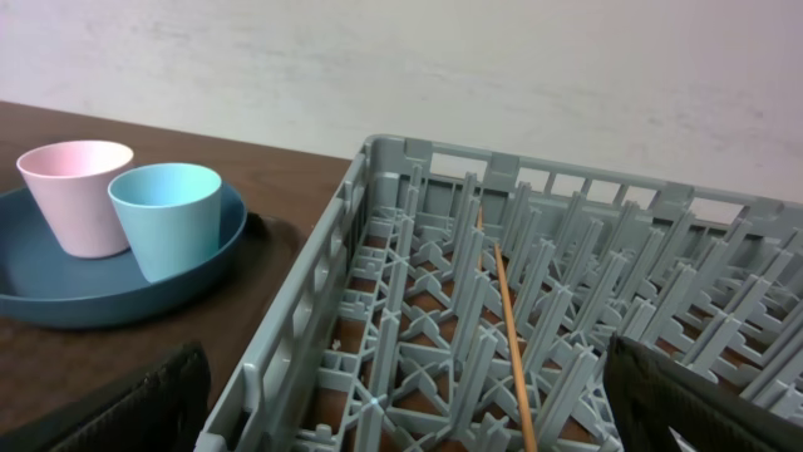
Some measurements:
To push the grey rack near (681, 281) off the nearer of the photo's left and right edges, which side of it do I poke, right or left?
Left

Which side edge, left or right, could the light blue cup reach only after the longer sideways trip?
Right

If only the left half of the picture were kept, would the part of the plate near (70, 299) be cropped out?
No

